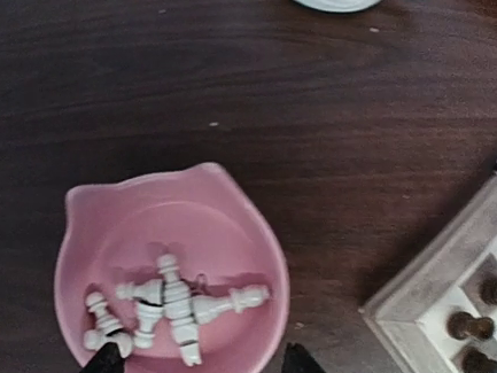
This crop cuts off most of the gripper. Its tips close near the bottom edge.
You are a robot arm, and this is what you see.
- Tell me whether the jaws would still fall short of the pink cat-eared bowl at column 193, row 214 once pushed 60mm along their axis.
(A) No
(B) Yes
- (B)
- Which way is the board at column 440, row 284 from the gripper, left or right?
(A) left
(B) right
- (B)
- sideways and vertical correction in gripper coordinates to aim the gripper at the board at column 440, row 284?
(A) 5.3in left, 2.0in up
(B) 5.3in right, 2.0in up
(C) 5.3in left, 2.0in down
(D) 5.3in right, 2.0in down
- (D)
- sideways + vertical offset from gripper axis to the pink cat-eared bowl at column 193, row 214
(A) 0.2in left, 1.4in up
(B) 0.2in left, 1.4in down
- (B)
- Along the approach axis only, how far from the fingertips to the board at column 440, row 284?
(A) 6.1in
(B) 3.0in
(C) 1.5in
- (B)
